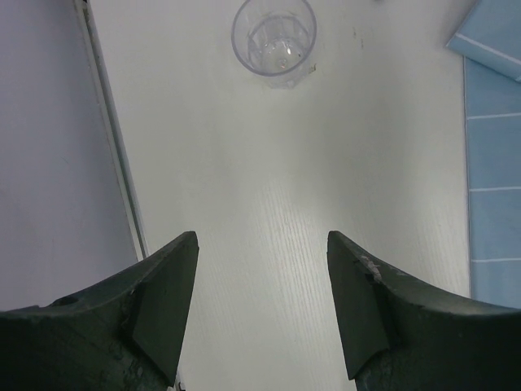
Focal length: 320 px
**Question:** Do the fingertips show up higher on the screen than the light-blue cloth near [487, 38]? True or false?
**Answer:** false

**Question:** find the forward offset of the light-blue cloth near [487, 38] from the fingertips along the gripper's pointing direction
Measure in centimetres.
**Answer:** ~27.3 centimetres

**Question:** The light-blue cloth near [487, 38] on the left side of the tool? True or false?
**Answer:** false

